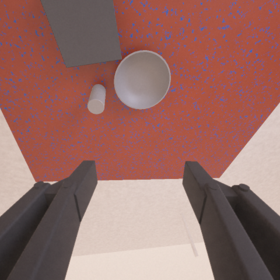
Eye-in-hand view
| measured depth of the spot at pixel x=122, y=193 | 205.6 cm |
| closer: the cylinder at x=97, y=99 or the bowl at x=142, y=79 | The cylinder |
| the box at x=84, y=30 z distance from camera | 24.8 cm |
| the spot at pixel x=156, y=184 range from camera | 202.6 cm |
| estimated depth of the spot at pixel x=139, y=93 | 36.5 cm |
| closest between the spot at pixel x=229, y=127 and the spot at pixel x=211, y=22 | The spot at pixel x=211, y=22 |
| viewer distance to the spot at pixel x=163, y=64 | 31.0 cm |
| distance from the cylinder at x=97, y=99 to the box at x=84, y=30 | 11.5 cm |
